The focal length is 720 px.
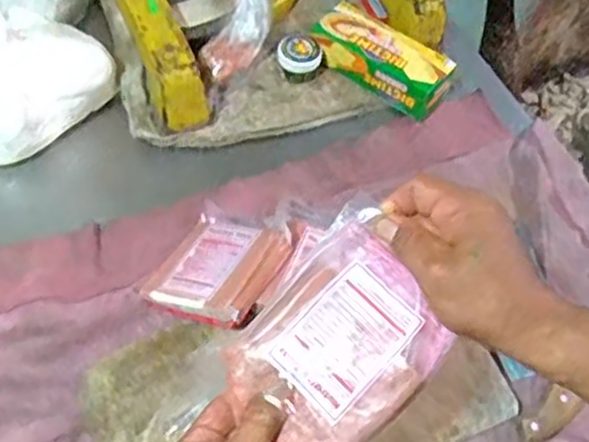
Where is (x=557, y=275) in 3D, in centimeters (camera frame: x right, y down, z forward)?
(26.6, 5.6, 71.8)

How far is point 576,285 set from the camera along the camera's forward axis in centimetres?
71.6

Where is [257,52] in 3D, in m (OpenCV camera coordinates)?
(-0.043, -0.193, 0.819)

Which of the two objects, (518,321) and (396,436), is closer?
(518,321)

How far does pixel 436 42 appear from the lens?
854mm

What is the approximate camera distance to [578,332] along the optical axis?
1.294 ft

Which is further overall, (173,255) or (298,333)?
(173,255)

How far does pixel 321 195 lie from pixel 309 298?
0.266 m

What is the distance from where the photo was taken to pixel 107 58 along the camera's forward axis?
0.744 metres

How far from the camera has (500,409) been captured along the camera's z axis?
614mm

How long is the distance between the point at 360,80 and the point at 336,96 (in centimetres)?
3.6

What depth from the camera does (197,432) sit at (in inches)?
17.92

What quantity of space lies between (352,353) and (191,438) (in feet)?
0.378

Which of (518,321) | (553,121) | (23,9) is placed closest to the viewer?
(518,321)

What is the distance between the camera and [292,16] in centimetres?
89.6

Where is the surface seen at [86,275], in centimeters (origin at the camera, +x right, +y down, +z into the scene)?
(-19.3, 5.1, 67.1)

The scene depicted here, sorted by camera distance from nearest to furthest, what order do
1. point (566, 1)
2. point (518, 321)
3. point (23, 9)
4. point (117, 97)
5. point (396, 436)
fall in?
1. point (518, 321)
2. point (396, 436)
3. point (23, 9)
4. point (117, 97)
5. point (566, 1)

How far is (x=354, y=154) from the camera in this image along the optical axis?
2.577 ft

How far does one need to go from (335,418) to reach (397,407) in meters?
0.039

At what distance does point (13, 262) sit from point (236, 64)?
313mm

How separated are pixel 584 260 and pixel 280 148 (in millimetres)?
342

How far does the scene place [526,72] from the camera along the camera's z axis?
1781 mm
